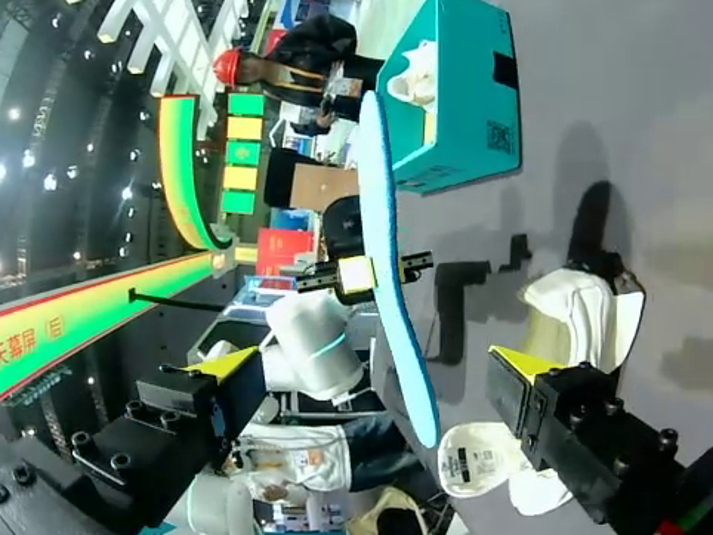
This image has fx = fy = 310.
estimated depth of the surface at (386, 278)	197 millimeters
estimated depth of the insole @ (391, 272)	184 millimeters
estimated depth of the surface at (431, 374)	628 millimeters
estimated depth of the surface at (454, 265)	567 millimeters
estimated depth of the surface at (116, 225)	5150 millimeters
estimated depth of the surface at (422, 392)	182 millimeters
